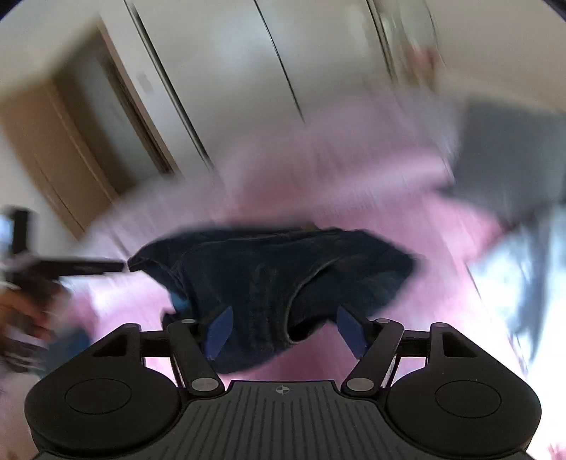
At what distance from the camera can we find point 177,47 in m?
1.507

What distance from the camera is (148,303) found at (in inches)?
34.13

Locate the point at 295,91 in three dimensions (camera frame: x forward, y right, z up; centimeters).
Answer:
(183.0, 9.3, 121.9)

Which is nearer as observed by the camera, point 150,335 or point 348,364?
point 150,335

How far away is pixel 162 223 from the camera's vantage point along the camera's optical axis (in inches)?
35.46

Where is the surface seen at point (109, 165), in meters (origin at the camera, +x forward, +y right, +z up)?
(2.897, -2.374, 1.097)

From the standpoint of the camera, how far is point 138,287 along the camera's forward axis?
856mm

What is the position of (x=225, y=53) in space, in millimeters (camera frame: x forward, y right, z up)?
(1593, -451, 1482)

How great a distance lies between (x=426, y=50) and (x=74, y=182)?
2.950 meters

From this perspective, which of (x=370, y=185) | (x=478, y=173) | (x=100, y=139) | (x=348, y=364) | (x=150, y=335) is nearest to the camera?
(x=150, y=335)

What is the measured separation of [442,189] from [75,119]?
155.57 inches

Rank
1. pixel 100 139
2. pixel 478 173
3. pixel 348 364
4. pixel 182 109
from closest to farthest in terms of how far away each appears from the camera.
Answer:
pixel 348 364 < pixel 478 173 < pixel 182 109 < pixel 100 139

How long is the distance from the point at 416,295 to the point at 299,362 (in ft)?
1.005

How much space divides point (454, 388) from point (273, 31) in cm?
221.1

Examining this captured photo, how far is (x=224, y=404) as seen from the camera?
0.050 m

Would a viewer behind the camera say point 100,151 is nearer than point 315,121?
No

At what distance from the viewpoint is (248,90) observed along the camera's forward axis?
1.811 metres

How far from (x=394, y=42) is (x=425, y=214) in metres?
1.578

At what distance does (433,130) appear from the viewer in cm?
73.8

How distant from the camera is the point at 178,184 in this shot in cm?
113.4

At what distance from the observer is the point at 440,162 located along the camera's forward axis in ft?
2.269

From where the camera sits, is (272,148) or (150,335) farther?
(272,148)

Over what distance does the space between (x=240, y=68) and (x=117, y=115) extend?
1.922 m
